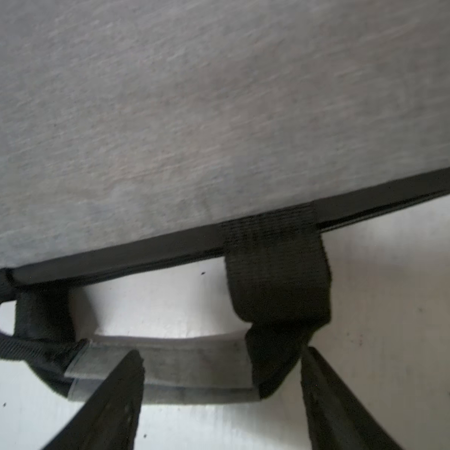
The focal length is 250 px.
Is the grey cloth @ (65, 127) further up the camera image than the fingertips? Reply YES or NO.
YES.
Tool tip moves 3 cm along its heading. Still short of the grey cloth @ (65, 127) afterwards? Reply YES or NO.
YES
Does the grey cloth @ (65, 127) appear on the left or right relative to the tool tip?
It's left for the grey cloth @ (65, 127).
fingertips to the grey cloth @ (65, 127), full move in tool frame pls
Move the gripper 6.4 cm left, 7.4 cm up and 5.0 cm forward.
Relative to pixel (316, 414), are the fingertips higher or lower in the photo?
The fingertips are higher in the photo.
